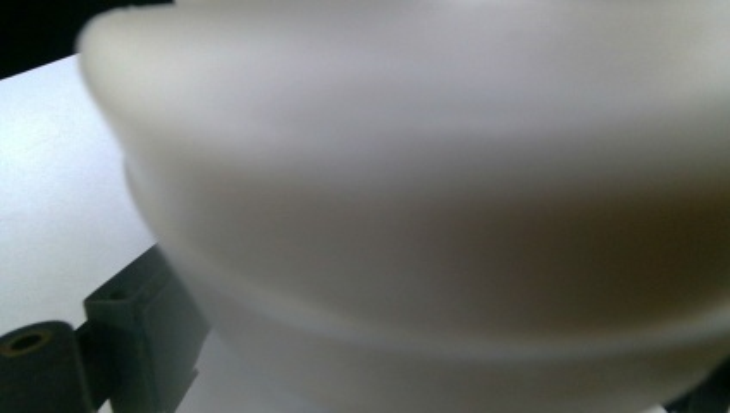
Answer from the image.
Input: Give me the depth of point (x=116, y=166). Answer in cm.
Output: 21.5
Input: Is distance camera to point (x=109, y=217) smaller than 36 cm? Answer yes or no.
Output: yes
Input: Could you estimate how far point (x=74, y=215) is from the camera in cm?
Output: 18.7
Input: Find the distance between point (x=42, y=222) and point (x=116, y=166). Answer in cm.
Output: 4.7
